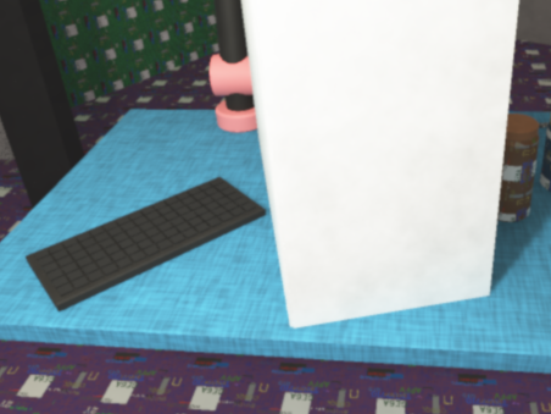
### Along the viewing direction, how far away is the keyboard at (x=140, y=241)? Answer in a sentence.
The distance between the camera and the keyboard at (x=140, y=241) comes out to 86.0 cm.

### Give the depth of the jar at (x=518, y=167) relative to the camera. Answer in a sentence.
The estimated depth of the jar at (x=518, y=167) from the camera is 77.6 cm.

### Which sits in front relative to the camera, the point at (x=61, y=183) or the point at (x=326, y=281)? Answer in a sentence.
The nearer to the camera, of the point at (x=61, y=183) and the point at (x=326, y=281), is the point at (x=326, y=281).

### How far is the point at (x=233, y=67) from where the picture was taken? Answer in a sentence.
The photo places the point at (x=233, y=67) at a depth of 110.0 cm.

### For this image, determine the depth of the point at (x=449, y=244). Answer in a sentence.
From the lens, the point at (x=449, y=244) is about 66.9 cm away.

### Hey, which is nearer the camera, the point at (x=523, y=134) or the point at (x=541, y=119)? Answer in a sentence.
Measured from the camera, the closer of the point at (x=523, y=134) and the point at (x=541, y=119) is the point at (x=523, y=134).

